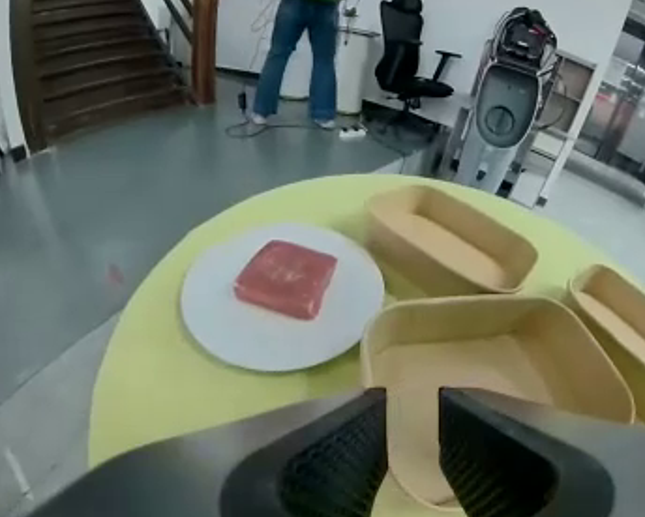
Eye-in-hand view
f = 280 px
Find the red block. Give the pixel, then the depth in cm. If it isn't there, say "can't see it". x=287, y=278, 21.7 cm
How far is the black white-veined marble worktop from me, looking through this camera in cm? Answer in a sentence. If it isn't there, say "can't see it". can't see it
